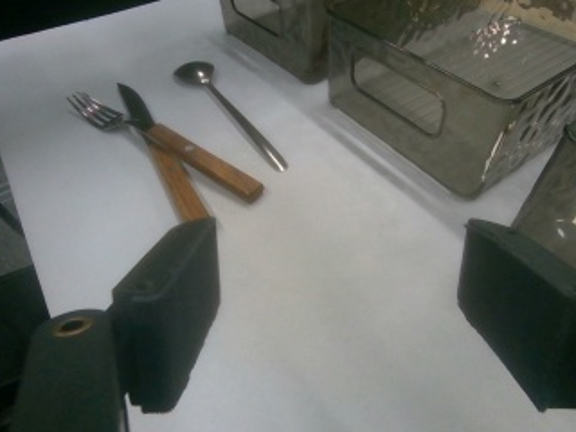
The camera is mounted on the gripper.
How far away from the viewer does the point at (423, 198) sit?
~0.256m.
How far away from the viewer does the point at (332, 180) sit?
~0.272m.
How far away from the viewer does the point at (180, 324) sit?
~0.075m.
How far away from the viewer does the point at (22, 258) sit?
~1.076m.
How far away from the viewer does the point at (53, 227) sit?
~0.259m.
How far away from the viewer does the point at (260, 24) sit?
~0.360m.
